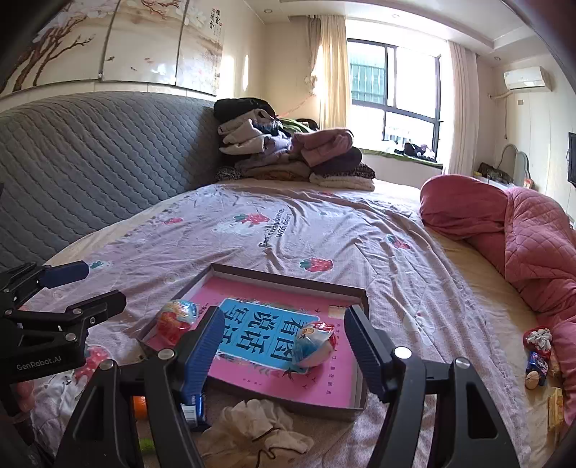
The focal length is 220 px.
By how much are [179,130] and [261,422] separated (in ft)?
4.241

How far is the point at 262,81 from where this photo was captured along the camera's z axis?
7.382ft

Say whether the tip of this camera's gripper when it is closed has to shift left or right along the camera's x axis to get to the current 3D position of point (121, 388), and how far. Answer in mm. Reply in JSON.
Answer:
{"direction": "left", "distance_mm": 64}

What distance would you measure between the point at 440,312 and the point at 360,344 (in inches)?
14.41

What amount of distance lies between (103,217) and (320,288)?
81.5 centimetres

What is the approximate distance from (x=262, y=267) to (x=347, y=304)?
201 millimetres

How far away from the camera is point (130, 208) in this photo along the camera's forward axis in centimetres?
75.2

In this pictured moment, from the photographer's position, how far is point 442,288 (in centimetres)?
39.6

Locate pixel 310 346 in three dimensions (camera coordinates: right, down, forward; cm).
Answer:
(2.8, 10.8, 23.7)

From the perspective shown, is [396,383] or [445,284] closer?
[396,383]

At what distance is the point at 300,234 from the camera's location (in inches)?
23.97

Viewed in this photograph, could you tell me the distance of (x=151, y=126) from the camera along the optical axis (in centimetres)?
78.1

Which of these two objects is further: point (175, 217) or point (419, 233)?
point (175, 217)

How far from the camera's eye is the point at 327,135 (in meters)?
1.122

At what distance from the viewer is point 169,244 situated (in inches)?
21.06

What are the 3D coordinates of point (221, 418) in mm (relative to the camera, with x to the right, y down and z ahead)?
(-62, 160, 161)

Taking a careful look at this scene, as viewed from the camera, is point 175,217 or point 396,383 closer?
point 396,383

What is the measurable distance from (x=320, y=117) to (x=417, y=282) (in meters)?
2.561

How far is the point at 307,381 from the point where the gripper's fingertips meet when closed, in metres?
0.165

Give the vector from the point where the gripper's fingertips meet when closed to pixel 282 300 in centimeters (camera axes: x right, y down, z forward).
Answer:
(-0.7, 4.8, 25.1)

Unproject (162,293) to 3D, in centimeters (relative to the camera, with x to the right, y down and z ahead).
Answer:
(-23.4, 8.0, 37.0)

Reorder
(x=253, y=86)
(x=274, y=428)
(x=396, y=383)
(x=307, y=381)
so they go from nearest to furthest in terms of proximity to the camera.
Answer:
(x=396, y=383), (x=274, y=428), (x=307, y=381), (x=253, y=86)

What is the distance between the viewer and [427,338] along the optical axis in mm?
285

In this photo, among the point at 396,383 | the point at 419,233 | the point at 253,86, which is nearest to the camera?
the point at 396,383

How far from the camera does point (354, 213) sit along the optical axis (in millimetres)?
760

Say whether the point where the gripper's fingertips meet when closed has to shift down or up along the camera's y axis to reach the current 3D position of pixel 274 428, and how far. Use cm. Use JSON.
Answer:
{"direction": "down", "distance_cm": 12.3}

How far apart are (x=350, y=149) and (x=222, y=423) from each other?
1290 millimetres
